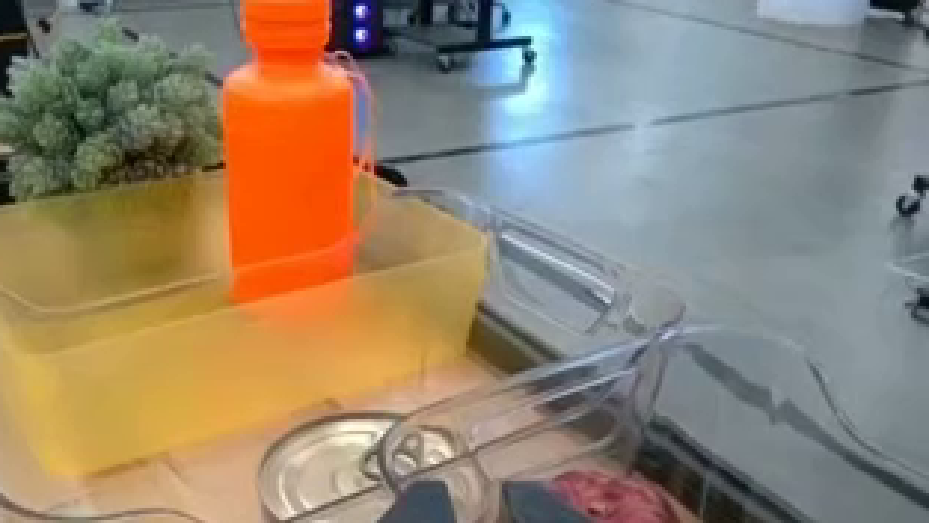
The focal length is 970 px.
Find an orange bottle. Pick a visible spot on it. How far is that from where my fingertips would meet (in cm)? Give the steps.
Where the fingertips would meet: at (477, 520), depth ≈ 10.9 cm
Orange bottle: at (286, 93), depth ≈ 50.8 cm
Ahead = object depth − fingertip depth = 50.8 − 10.9 = 39.9 cm
Right of the fingertips ≈ -6.2 cm
Down from the fingertips ≈ -15.7 cm
Straight-line distance = √(ahead² + right² + down²) = √(39.9² + (-6.2)² + (-15.7)²) = 43.3 cm
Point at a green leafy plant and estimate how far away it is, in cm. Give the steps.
Pixel: (102, 117)
Edges: (91, 39), (112, 183)
Size in the image = √((112 − 91)² + (183 − 39)²) = 146 px
Physical size ≈ 8.7 cm
Distance = focal length × physical size / size in the image = 970 × 8.7 / 146 = 57.8 cm
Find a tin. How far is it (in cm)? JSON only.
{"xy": [319, 468], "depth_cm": 36.5}
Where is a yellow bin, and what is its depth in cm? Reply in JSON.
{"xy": [135, 366], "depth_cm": 41.8}
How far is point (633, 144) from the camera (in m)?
3.88
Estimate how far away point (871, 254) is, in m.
2.96
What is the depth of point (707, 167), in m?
3.65
